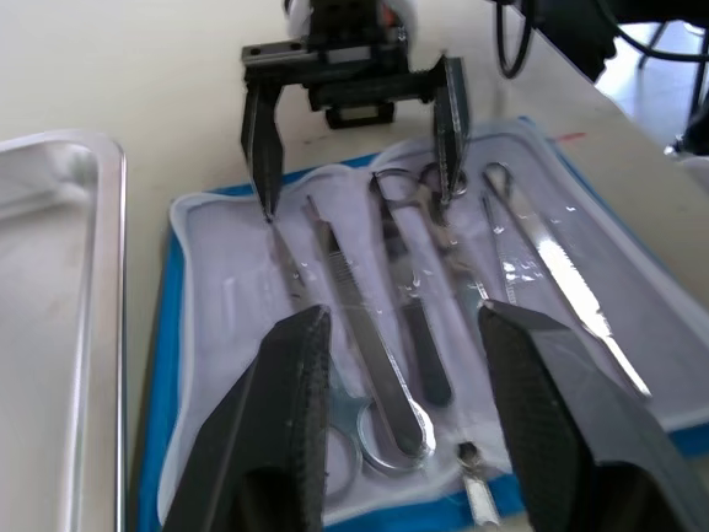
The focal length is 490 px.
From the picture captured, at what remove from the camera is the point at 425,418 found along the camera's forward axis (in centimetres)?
14.6

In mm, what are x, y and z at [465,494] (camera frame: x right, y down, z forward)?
(30, 62, 131)

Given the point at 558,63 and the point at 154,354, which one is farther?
the point at 558,63

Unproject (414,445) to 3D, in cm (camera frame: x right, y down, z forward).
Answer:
(1.8, 5.2, 14.0)

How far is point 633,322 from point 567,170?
0.270ft

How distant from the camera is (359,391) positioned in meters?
0.155

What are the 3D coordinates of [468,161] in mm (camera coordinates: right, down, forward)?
(52, -48, 222)

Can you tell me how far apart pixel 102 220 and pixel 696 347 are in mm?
227

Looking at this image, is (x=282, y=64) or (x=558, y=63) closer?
(x=282, y=64)

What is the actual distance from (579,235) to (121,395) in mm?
174

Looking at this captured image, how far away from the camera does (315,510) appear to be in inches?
2.56

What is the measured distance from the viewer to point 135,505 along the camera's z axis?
0.141 meters

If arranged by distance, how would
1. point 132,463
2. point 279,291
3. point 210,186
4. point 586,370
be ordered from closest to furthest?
point 586,370, point 132,463, point 279,291, point 210,186

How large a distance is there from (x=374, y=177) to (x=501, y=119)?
2.98 inches

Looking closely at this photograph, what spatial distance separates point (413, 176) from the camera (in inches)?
8.60

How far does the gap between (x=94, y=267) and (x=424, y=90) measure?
165mm

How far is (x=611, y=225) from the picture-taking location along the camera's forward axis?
0.623 ft

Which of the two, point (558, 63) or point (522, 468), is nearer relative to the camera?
point (522, 468)

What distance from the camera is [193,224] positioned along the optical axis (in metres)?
0.220

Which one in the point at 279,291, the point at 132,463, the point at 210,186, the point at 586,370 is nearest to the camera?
the point at 586,370

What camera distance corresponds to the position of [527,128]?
235mm

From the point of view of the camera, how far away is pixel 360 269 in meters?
0.190

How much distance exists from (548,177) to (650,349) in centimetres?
8.9
